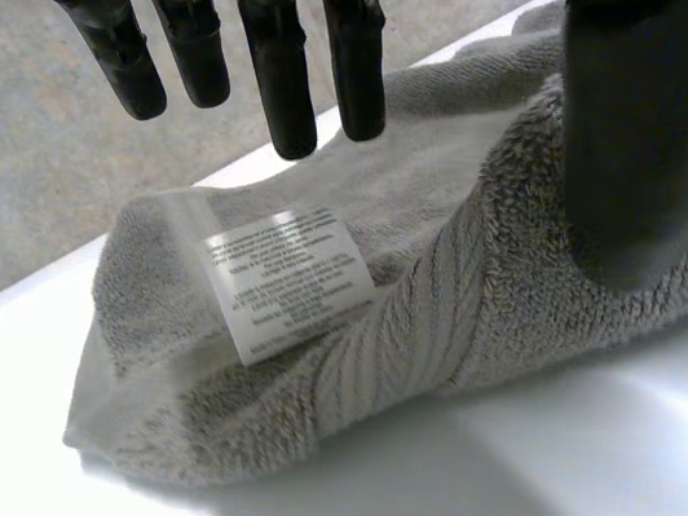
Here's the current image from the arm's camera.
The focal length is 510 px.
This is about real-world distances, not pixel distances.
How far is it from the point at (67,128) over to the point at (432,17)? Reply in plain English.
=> 49.7 cm or so.
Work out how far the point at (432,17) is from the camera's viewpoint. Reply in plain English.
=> The camera is 70.7 cm from the point at (432,17).
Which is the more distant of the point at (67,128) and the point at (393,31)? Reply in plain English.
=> The point at (393,31).
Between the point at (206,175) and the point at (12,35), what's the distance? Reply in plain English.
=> 24.5 cm
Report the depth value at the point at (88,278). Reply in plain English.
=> About 49.3 cm.
